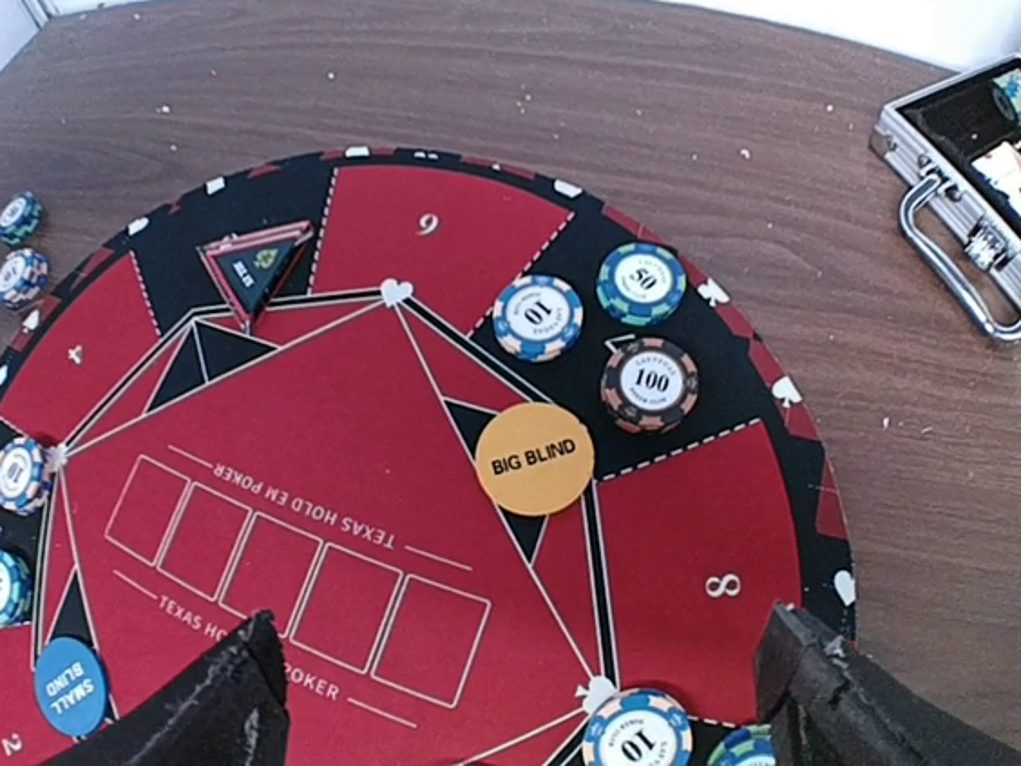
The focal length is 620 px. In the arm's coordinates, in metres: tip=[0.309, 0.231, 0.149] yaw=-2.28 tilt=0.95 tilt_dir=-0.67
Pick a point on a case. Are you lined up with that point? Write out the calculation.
Case: at (1020, 241)
Spot straight below the gripper: (548, 657)
Gap right in the picture ~ 0.267 m
Gap up in the picture ~ 0.167 m
Picture right, in the arm's axes = (cos(yaw), sin(yaw)) = (cos(-2.28), sin(-2.28)) = (-0.651, -0.759)
Picture up, in the arm's axes = (-sin(yaw), cos(yaw)) = (0.759, -0.651)
Move = gap right * picture right + gap up * picture up = 0.267 * (-0.651, -0.759) + 0.167 * (0.759, -0.651) = (-0.047, -0.311) m
Goal = tip + move = (0.309, 0.231) + (-0.047, -0.311) = (0.262, -0.080) m
Length of the move = sqrt((-0.047)**2 + (-0.311)**2) = 0.315 m
Lined up (within 0.02 m)? 0.315 >= 0.02, so no
